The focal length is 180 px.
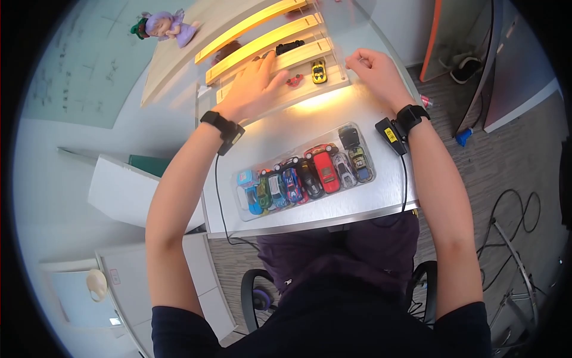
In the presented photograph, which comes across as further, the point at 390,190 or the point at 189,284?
the point at 390,190

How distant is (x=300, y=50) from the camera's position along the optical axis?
12.32 inches

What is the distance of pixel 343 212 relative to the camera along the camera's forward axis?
33.6 centimetres

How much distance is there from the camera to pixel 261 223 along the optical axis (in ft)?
1.33

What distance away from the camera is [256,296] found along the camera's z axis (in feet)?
3.74

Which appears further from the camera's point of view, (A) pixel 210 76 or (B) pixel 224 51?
(B) pixel 224 51

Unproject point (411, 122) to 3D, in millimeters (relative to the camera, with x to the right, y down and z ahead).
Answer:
(180, -93, 230)

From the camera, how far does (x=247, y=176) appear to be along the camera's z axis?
0.34 meters

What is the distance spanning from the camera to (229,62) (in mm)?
340

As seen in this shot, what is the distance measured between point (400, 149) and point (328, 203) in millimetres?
167

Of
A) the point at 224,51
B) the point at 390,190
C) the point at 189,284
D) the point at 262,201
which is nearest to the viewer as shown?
the point at 189,284

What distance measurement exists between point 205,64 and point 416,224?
0.71 metres

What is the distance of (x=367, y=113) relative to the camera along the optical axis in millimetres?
320

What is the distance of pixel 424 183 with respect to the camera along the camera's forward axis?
243mm

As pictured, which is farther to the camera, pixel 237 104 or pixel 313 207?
pixel 313 207

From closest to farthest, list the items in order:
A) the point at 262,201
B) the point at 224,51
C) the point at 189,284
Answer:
the point at 189,284, the point at 262,201, the point at 224,51

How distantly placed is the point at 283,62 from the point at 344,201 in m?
0.31

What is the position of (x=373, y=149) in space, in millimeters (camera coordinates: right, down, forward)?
(147, -60, 315)

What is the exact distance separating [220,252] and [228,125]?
4.591 feet

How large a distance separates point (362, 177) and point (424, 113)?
0.16 metres

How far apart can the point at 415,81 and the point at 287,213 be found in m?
1.18

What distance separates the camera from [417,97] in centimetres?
27.2

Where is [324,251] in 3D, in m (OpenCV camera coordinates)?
(0.083, 0.188, 0.477)
